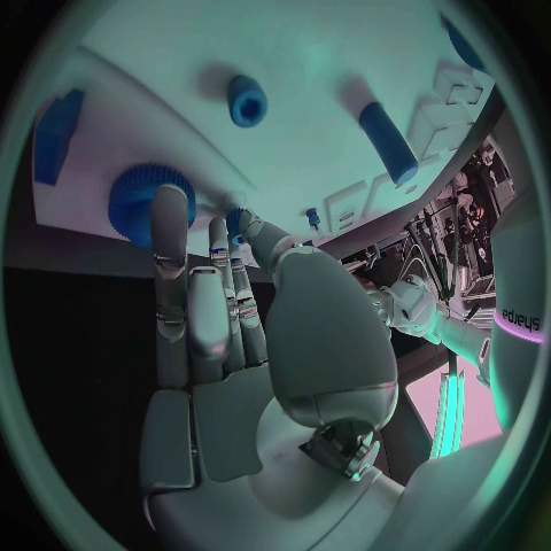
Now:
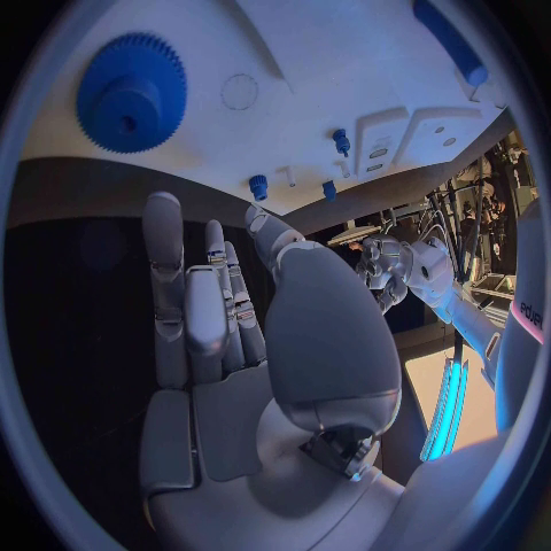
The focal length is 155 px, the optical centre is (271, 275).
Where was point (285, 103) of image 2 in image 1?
[265, 202]
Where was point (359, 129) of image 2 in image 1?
[327, 205]
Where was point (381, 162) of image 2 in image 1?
[351, 221]
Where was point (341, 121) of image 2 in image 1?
[312, 202]
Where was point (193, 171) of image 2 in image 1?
[195, 249]
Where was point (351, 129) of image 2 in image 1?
[321, 206]
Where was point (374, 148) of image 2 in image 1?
[342, 214]
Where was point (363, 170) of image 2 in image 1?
[336, 229]
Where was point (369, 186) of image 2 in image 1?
[345, 237]
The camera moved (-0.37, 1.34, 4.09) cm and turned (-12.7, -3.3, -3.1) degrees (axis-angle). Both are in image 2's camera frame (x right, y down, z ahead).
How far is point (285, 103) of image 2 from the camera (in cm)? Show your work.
In image 1: (265, 202)
Lens distortion: too large to triangulate
Depth ≈ 8.4 cm
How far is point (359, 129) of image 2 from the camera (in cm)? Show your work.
In image 1: (327, 205)
Lens distortion: too large to triangulate
Depth ≈ 10.9 cm
